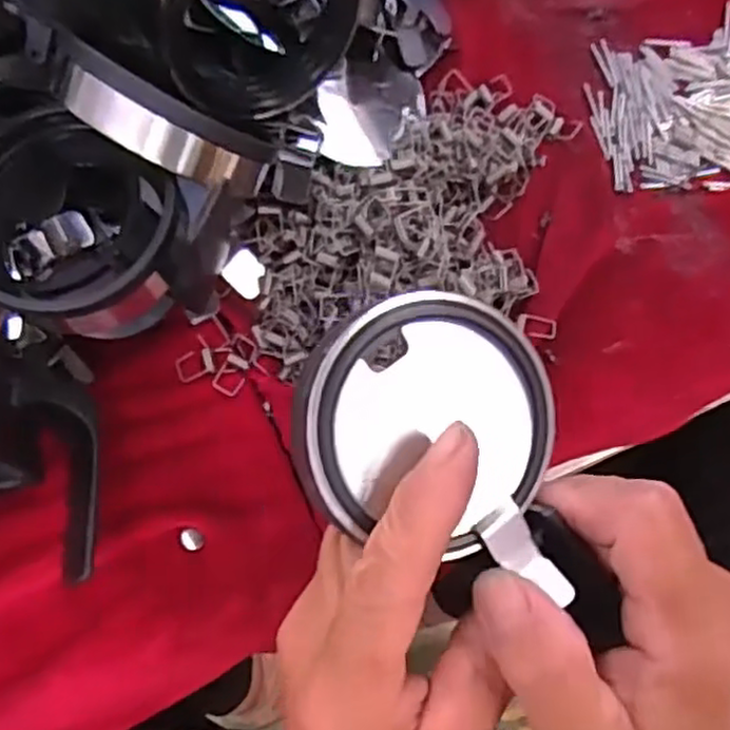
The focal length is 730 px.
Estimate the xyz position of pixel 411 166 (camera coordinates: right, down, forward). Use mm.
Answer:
(19, -68, 294)

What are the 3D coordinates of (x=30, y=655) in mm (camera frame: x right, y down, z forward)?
(-127, 112, 268)

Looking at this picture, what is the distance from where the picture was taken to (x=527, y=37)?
1.138 ft

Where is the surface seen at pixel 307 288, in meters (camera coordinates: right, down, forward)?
(-0.021, -0.024, 0.291)

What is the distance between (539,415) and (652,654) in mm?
71

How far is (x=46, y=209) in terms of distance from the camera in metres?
0.298

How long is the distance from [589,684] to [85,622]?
19.0cm

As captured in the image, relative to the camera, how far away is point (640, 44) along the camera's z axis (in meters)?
0.345

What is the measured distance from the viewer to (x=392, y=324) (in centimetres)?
19.1

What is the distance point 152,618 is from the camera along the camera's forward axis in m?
0.269

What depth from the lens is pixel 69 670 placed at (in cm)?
26.6

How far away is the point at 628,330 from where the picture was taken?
0.304 meters

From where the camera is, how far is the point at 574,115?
0.331 meters

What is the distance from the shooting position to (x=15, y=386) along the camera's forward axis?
269 millimetres
